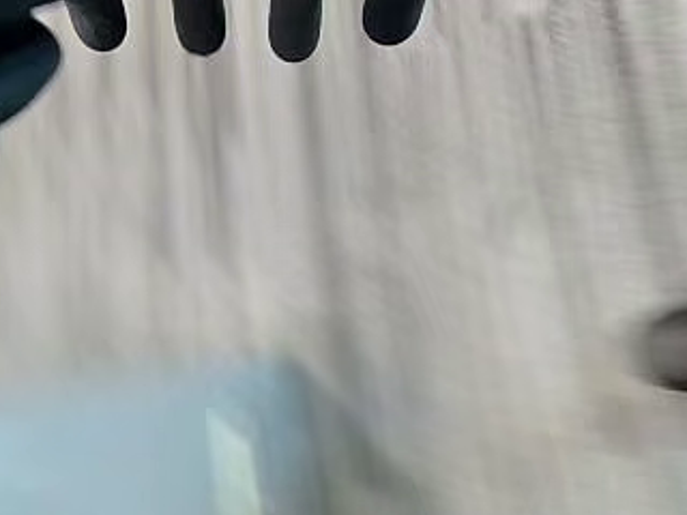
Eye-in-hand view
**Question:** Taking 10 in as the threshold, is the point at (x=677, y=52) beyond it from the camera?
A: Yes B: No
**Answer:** A

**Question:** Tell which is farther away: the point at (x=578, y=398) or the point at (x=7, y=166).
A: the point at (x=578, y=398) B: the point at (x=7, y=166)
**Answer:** B

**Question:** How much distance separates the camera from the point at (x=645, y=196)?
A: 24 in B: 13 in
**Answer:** A

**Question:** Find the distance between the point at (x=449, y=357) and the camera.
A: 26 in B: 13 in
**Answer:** A

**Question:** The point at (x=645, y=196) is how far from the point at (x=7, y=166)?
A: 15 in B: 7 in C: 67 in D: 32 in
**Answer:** D

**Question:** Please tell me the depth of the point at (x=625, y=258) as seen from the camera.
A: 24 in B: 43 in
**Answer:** A

